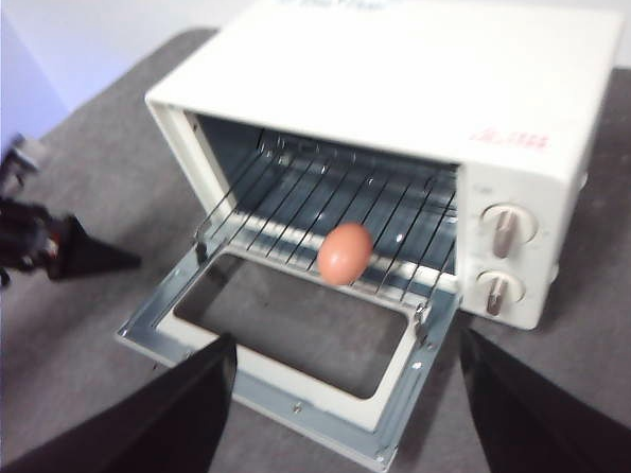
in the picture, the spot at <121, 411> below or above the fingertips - below
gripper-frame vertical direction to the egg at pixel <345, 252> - down
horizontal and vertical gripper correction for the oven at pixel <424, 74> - right 6.1 cm, up 5.1 cm
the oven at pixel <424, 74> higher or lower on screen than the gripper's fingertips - higher
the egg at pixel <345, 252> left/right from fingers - left 0.3 cm
